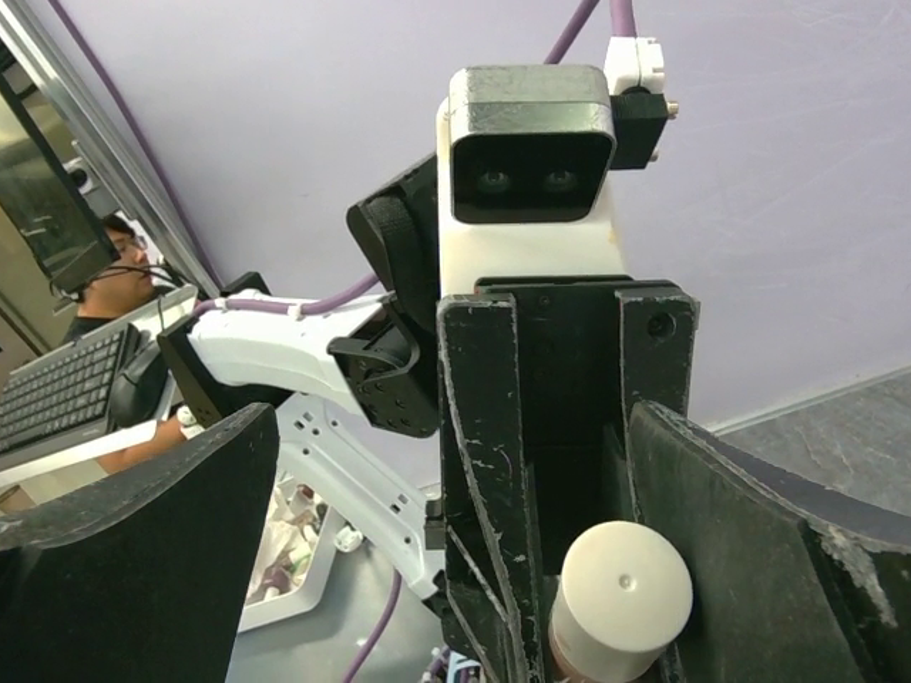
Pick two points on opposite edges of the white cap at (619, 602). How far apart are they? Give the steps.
True size ≈ 2.2 cm
Opposite edges: (558, 589), (686, 618)
Size in pixels = √((686 - 558)² + (618 - 589)²) = 131 px
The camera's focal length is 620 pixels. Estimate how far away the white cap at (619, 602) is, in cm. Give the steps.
Depth = focal length × true size / size in pixels = 620 × 2.2 / 131 = 10.4 cm
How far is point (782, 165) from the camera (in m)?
0.625
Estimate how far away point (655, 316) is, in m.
0.170
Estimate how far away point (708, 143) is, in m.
0.622
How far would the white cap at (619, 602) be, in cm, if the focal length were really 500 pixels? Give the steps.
Depth = focal length × true size / size in pixels = 500 × 2.2 / 131 = 8.4 cm
